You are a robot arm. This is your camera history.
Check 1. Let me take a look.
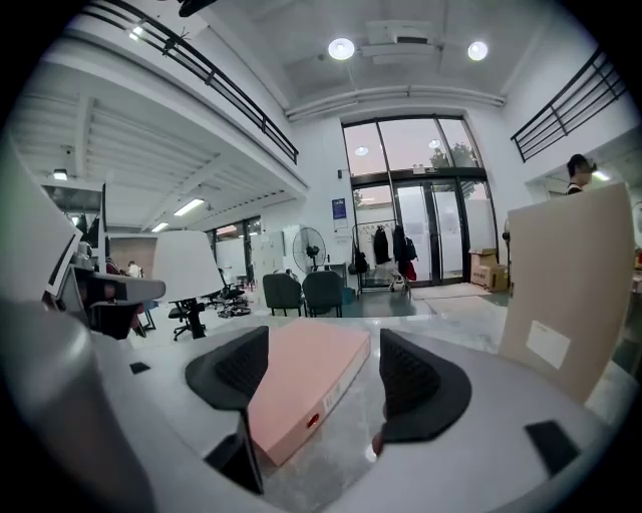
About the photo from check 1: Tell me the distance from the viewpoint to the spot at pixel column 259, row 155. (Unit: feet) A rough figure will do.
6
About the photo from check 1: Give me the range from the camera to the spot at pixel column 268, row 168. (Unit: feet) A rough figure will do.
7
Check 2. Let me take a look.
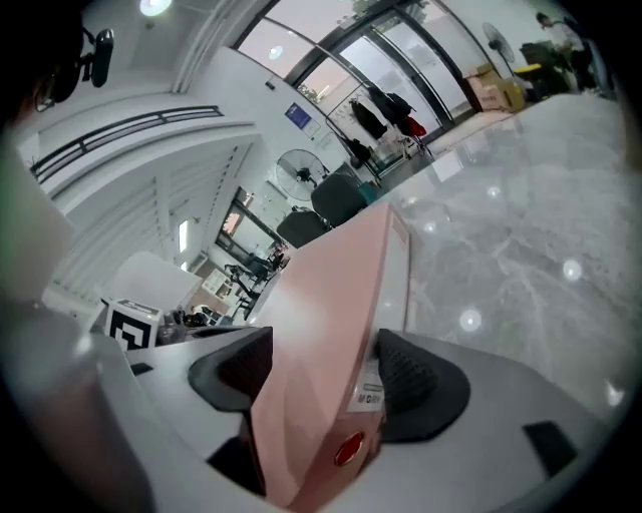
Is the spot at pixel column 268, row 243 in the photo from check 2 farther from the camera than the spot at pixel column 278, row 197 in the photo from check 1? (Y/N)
Y.
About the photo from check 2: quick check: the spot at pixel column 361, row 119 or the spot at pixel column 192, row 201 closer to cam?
spot at pixel column 361, row 119
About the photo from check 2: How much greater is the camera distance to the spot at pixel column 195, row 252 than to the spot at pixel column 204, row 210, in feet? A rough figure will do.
3
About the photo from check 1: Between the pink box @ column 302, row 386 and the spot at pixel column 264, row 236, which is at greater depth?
spot at pixel column 264, row 236
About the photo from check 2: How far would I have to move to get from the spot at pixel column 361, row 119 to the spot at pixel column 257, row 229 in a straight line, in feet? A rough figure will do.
13
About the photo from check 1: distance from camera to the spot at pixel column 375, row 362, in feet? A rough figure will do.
1
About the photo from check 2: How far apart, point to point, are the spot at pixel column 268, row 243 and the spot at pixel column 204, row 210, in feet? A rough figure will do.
7
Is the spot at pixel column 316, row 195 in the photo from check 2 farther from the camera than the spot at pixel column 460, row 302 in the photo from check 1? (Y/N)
N.
